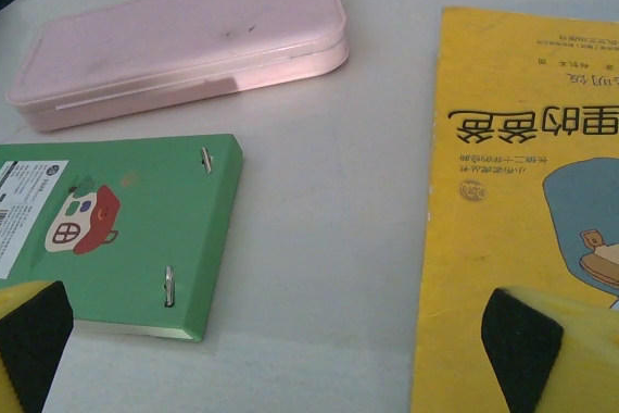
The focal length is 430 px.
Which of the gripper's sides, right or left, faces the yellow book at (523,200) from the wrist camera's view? Right
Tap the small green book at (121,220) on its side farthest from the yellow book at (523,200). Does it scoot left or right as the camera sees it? Right
